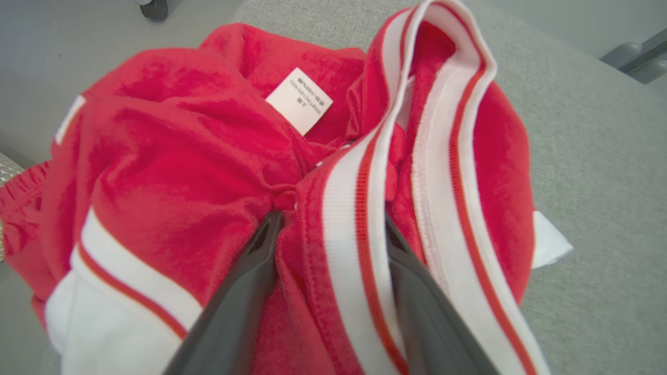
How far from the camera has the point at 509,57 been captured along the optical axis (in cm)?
21.1

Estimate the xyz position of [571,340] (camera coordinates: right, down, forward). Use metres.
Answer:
(0.145, 0.086, 0.146)

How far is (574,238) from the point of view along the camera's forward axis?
0.540ft

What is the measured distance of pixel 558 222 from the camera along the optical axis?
0.545 feet

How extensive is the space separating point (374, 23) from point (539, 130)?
0.498 ft

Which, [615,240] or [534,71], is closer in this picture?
[615,240]

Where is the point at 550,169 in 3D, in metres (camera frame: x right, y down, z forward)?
(0.156, -0.021, 0.178)

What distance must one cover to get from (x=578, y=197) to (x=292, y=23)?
0.804ft

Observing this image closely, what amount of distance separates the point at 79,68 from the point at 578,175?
32.91 inches

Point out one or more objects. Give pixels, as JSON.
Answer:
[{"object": "garment", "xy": [182, 156]}, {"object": "caster wheel", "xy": [153, 7]}]

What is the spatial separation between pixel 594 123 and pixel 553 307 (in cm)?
16.6

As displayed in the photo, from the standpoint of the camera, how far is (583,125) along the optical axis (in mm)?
200

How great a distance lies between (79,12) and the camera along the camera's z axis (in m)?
0.55

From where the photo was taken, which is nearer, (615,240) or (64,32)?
(615,240)

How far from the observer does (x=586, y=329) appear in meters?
0.15

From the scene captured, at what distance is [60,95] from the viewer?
0.49 meters

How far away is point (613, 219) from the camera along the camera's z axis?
6.89 inches

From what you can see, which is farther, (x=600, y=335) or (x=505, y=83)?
(x=505, y=83)
